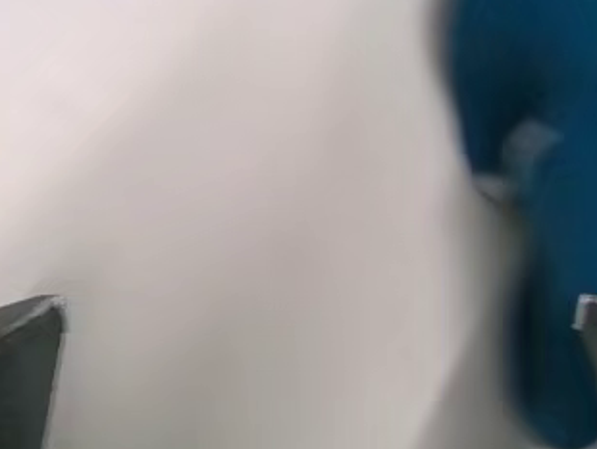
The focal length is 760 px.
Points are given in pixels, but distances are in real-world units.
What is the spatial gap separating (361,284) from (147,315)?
3.5 cm

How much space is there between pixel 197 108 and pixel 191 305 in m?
0.036

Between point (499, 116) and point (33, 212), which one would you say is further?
point (499, 116)

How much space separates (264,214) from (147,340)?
1.15 inches

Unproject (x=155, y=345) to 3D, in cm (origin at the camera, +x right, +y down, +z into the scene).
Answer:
(-2.1, 1.8, 10.9)

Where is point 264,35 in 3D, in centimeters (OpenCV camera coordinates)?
(-0.6, -3.5, 14.3)

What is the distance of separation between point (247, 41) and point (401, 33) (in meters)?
0.032

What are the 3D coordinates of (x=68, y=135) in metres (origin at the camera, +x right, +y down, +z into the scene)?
(-0.037, -0.014, 0.121)

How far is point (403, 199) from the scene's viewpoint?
0.440ft

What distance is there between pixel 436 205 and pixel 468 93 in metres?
0.023

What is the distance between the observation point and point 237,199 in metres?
0.125

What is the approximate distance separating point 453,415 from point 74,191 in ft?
0.223

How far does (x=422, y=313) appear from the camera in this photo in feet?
0.409

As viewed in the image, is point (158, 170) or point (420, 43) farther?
point (420, 43)

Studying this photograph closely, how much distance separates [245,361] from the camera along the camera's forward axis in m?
0.113

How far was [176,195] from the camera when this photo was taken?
12.2cm

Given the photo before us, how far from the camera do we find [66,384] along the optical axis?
10.2cm

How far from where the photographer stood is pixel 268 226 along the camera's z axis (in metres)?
0.124

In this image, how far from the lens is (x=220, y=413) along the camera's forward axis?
10.8 cm

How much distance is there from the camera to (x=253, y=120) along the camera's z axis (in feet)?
0.437
